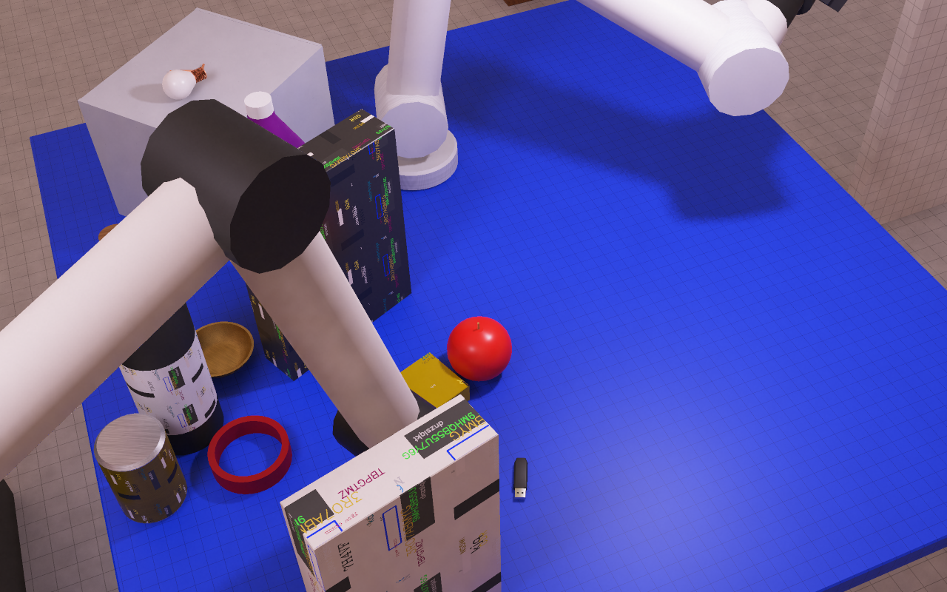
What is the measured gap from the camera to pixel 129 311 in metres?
0.646

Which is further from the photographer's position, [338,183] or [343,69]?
[343,69]

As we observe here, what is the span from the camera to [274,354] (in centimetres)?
128.2

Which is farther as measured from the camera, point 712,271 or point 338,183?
point 712,271

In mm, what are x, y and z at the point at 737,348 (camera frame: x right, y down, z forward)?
(328, 65, 1305)

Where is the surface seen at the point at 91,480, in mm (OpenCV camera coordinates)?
(-802, 388, 2204)

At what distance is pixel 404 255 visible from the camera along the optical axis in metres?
1.328

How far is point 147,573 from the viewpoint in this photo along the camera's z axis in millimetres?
1115

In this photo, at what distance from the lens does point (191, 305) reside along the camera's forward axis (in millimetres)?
1381

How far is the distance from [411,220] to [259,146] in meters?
0.819

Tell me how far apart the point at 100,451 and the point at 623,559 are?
1.834 ft

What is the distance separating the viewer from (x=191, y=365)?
1138 mm

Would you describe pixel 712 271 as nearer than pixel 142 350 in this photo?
No

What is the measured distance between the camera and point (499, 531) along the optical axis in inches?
38.53

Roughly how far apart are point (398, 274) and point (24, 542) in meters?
1.228

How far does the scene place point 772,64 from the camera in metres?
1.232

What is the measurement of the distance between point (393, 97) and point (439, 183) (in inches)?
5.98
